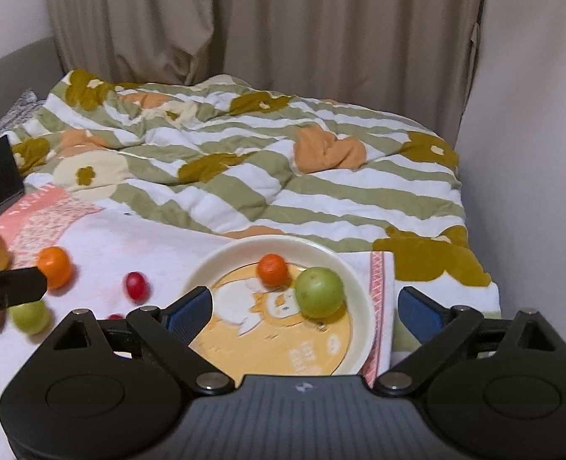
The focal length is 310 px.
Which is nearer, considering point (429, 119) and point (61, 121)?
point (61, 121)

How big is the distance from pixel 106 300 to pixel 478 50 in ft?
4.468

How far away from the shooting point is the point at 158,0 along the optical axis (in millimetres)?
1021

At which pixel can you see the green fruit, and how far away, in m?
(319, 298), 0.300 m

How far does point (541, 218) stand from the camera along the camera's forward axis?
1.827 feet

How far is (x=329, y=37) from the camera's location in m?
1.128

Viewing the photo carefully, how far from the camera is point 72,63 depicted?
128.6 cm

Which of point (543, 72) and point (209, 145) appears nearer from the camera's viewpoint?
point (543, 72)

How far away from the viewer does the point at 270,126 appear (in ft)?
3.325

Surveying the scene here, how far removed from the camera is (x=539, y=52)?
510mm

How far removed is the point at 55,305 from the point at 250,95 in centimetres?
106.5

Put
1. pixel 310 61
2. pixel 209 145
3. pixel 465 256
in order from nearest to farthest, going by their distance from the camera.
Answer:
pixel 465 256, pixel 209 145, pixel 310 61

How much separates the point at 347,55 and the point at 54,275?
51.05 inches

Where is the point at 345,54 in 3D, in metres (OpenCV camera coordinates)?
(0.258, -0.745, 1.165)

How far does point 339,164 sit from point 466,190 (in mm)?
558

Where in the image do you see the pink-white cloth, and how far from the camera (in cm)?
(102, 234), 40.7 cm

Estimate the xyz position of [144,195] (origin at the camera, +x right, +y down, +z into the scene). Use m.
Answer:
(-0.361, -0.087, 0.752)

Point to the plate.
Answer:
[357,289]

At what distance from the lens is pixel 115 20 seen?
109.0 centimetres

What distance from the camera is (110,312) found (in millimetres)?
320
